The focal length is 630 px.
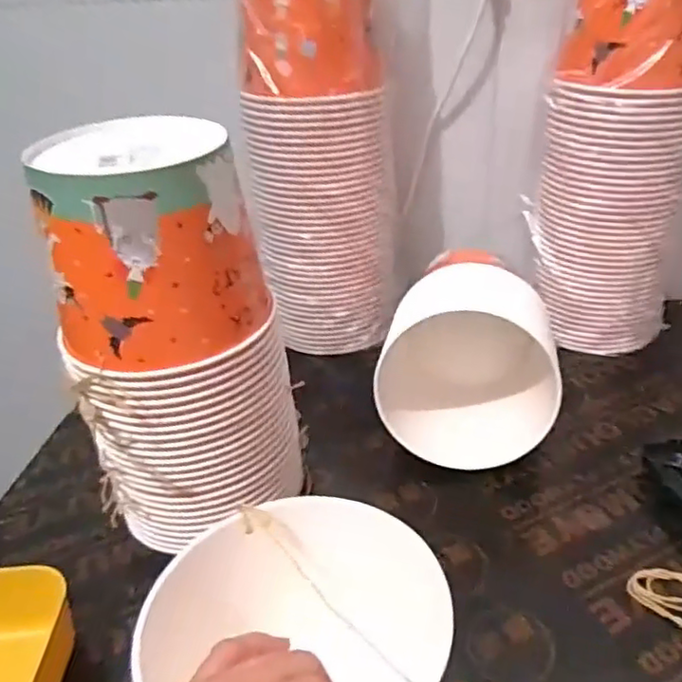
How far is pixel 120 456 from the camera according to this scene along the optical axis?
1.624ft

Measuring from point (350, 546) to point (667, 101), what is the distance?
524 mm

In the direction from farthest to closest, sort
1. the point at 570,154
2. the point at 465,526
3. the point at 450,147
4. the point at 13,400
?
the point at 450,147 > the point at 13,400 > the point at 570,154 > the point at 465,526

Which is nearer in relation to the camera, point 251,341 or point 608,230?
point 251,341

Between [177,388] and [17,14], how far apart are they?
20.07 inches

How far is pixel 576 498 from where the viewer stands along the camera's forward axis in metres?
0.555

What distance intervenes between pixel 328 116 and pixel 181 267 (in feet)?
1.048

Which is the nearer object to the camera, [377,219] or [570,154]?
[570,154]

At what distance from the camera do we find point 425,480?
0.589m

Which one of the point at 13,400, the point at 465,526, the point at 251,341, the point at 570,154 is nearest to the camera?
the point at 251,341

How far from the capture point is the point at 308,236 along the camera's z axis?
0.720 meters

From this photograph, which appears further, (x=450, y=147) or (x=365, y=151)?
(x=450, y=147)

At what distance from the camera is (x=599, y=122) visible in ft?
2.063

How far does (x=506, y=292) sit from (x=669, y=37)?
10.86 inches

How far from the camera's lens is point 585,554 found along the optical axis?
1.648 ft

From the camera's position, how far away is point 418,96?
0.755 meters

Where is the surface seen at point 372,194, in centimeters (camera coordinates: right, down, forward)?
(3.8, -16.6, 72.7)

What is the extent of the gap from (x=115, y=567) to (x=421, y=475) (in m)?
0.286

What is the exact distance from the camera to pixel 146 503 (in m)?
0.516

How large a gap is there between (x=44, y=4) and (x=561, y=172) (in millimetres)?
601

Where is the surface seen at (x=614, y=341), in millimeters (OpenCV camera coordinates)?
(329, 1, 730)

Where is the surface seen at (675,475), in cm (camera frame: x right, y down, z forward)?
(31.1, 12.5, 55.3)

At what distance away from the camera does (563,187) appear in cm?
68.2
